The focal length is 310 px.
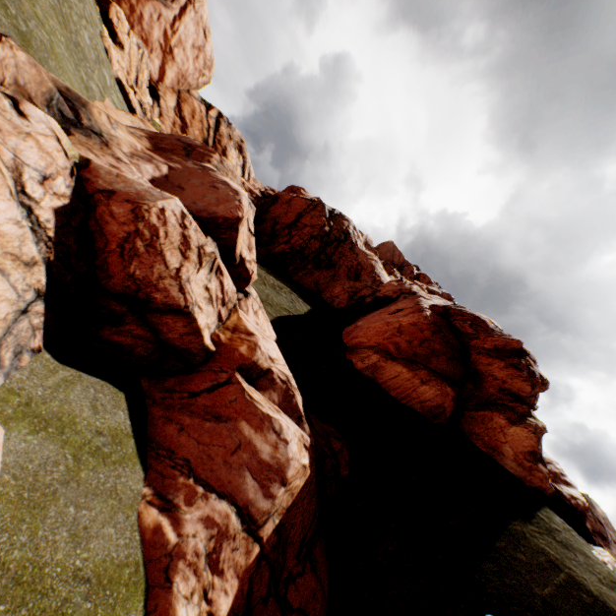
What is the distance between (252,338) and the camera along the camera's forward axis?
12.8 metres

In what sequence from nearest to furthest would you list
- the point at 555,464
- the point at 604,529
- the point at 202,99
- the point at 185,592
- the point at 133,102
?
the point at 185,592 < the point at 604,529 < the point at 555,464 < the point at 133,102 < the point at 202,99

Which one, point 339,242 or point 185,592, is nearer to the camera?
point 185,592

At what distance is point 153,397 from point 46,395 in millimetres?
3123

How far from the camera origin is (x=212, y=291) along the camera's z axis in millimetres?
11965

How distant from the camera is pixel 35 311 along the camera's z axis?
7.66 m

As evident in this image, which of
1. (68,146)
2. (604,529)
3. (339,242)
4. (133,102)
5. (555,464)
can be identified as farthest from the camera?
(339,242)

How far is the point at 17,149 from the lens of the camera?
7.49 m

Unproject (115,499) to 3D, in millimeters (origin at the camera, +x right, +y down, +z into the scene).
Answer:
(-4476, 4459, 7354)

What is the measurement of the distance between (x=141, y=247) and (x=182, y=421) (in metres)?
5.43

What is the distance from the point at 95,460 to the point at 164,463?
1.79 meters

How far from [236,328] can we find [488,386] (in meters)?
16.6

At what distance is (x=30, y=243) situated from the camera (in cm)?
735

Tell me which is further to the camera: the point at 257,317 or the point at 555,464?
the point at 555,464

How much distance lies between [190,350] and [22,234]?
541 centimetres

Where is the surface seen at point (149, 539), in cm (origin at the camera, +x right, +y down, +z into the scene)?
(-368, 538, 732)

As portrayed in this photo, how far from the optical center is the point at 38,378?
741 centimetres

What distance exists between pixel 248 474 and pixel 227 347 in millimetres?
4534

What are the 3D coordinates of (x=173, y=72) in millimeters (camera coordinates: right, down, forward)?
(-20076, -35293, 47410)

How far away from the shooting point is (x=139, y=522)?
7.49m

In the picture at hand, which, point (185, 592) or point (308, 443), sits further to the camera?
point (308, 443)

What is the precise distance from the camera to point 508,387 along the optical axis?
19.4m

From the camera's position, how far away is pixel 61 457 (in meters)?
6.89
